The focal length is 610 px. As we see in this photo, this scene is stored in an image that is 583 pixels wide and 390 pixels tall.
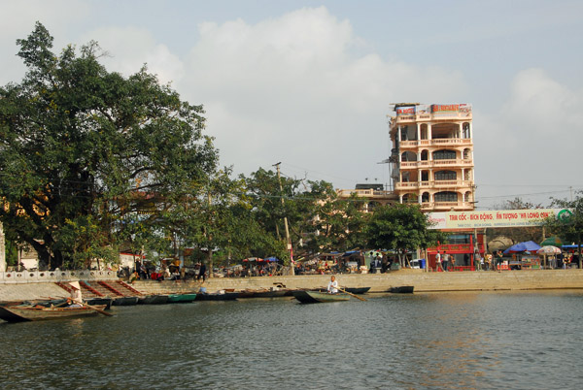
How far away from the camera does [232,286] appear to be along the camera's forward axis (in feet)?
135

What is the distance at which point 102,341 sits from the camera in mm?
21484

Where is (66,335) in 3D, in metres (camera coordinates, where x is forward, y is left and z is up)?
(23.17, 8.49, -5.30)

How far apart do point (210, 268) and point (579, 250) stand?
2556cm

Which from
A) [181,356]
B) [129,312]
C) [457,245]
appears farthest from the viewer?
[457,245]

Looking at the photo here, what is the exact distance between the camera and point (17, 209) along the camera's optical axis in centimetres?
3647

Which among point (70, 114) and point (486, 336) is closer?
point (486, 336)

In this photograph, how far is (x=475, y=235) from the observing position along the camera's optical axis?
48750 millimetres

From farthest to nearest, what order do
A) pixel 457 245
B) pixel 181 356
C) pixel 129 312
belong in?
1. pixel 457 245
2. pixel 129 312
3. pixel 181 356

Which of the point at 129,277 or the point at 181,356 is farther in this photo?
the point at 129,277

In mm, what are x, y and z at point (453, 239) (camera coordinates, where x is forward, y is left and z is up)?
(53156, -14008, -3828)

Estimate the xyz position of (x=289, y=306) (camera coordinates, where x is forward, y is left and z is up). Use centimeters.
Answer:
(3362, 13, -609)

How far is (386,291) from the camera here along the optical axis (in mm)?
41188

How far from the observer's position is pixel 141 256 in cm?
4288

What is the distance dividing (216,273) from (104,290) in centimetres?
1621

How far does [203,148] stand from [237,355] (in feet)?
72.8

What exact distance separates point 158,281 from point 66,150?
34.8ft

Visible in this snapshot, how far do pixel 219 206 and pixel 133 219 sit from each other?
5.36 m

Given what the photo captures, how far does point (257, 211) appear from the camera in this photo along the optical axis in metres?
49.8

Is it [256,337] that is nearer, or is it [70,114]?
[256,337]

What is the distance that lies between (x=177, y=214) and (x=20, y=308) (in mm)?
12512

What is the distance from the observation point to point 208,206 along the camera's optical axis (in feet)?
126

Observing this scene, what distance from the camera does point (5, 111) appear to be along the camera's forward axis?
112 feet
